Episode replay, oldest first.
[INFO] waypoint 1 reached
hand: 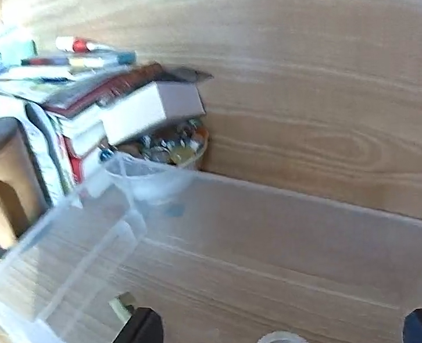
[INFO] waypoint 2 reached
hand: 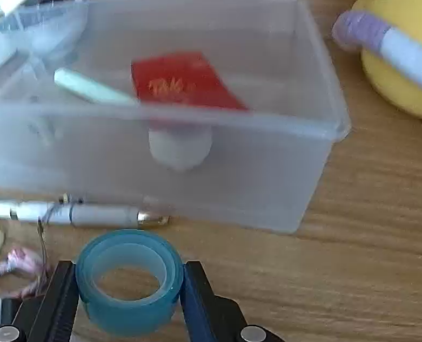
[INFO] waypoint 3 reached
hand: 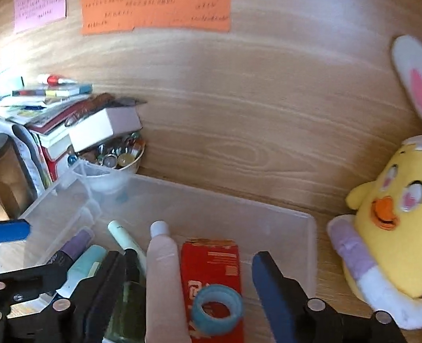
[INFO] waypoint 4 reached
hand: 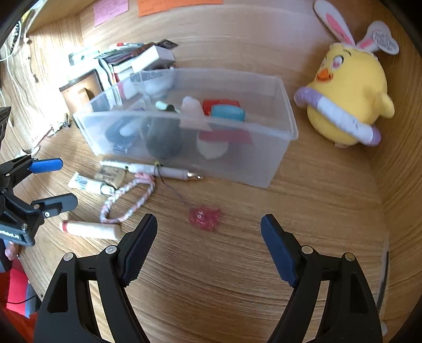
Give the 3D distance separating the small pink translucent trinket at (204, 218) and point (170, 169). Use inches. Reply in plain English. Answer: A string stretched from the small pink translucent trinket at (204, 218) to point (170, 169) would measure 2.6 inches.
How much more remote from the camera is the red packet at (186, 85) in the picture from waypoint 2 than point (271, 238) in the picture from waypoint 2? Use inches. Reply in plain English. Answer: The additional distance from the camera to the red packet at (186, 85) in the picture from waypoint 2, beyond point (271, 238) in the picture from waypoint 2, is 1.5 inches.
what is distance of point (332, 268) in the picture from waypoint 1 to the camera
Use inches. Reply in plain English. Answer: The depth at point (332, 268) in the picture from waypoint 1 is 9.8 inches.
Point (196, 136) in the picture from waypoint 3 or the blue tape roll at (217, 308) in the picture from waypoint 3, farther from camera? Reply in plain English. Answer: In terms of distance to the camera, between point (196, 136) in the picture from waypoint 3 and the blue tape roll at (217, 308) in the picture from waypoint 3 the larger belongs to point (196, 136) in the picture from waypoint 3.
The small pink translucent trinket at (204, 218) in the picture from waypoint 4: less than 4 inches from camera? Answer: nope
